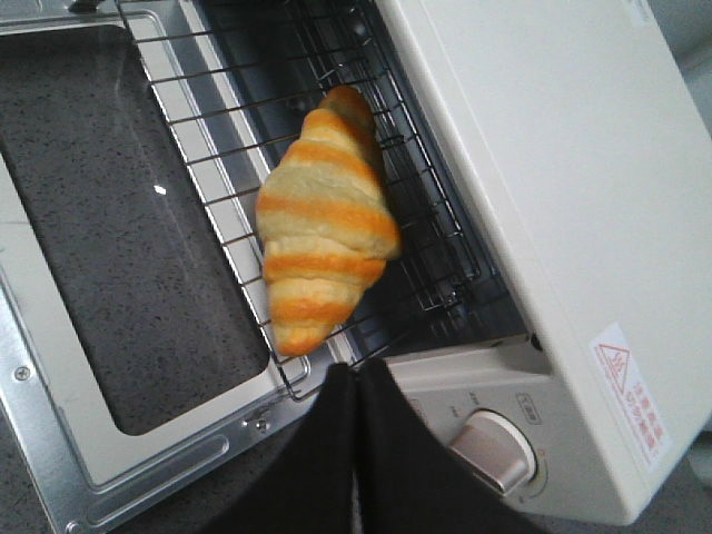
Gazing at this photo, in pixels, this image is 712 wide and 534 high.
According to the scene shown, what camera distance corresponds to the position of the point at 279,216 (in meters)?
0.27

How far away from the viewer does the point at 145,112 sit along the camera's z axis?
0.36 metres

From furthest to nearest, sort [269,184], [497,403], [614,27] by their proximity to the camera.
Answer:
[614,27] > [269,184] > [497,403]

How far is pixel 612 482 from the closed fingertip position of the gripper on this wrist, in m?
0.14

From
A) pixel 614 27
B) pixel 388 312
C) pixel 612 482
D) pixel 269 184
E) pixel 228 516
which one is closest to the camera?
pixel 228 516

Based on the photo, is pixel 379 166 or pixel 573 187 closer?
pixel 573 187

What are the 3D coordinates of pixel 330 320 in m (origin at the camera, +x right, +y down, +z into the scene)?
(-0.015, 0.033, 0.276)

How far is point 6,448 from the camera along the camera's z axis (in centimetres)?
25.9

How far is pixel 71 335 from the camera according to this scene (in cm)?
27.2

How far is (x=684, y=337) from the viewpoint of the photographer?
0.27 metres

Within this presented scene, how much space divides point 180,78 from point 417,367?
0.726 feet

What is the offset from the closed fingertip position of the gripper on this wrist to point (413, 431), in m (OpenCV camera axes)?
(0.007, -0.005, -0.033)

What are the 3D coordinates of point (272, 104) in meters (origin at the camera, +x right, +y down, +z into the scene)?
(-0.060, -0.103, 0.371)

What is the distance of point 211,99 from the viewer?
0.34 metres

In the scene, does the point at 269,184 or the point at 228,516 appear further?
the point at 269,184

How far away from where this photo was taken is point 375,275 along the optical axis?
0.953ft

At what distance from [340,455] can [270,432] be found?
0.24 m

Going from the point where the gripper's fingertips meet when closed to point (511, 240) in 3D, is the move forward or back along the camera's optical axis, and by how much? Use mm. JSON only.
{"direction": "forward", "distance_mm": 100}

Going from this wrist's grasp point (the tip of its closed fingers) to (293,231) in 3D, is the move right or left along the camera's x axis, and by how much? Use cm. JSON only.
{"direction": "left", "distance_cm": 3.4}

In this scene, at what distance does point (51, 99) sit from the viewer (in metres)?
0.33

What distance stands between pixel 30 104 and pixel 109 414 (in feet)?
0.61

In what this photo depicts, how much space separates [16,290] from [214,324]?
0.364 ft

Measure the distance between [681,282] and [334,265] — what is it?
179mm

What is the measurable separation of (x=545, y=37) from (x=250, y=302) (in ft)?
0.66

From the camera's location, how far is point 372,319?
36.7cm

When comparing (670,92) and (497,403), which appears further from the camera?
(670,92)

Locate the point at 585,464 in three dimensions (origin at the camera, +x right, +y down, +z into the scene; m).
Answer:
(0.088, 0.082, 0.214)
